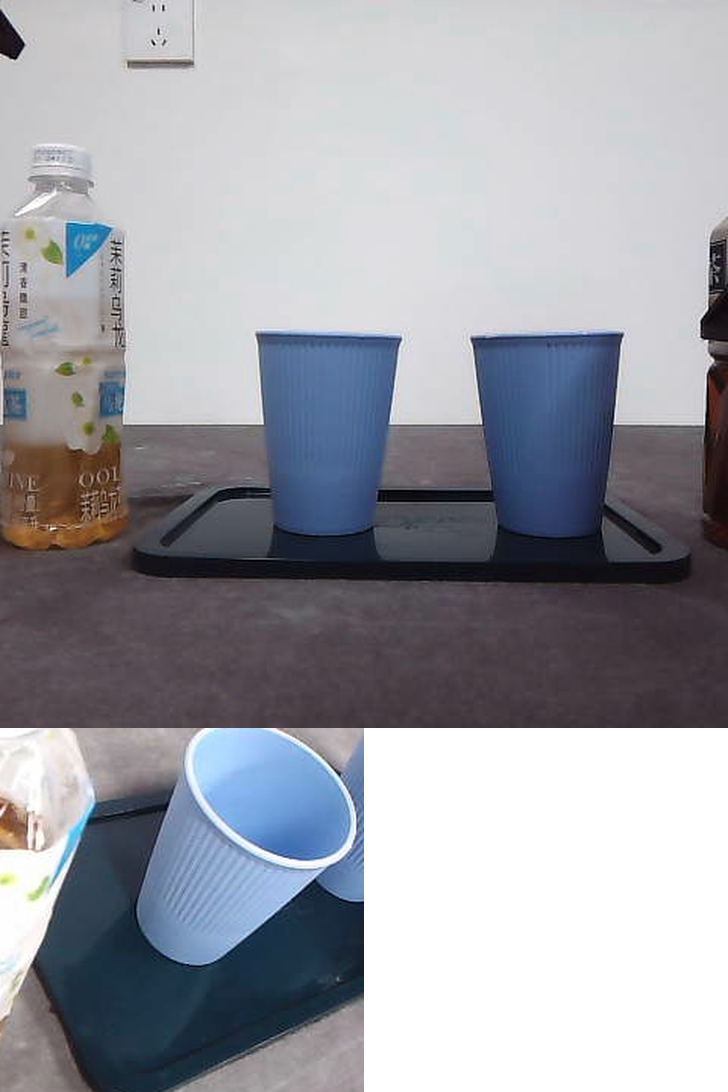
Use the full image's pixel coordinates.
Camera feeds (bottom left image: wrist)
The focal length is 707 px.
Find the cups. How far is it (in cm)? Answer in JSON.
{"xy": [238, 842], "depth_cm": 28.3}
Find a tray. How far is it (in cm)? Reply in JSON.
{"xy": [183, 1030], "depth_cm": 34.6}
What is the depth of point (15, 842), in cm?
16.7
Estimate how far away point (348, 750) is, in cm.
54.6
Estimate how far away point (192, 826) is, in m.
0.30
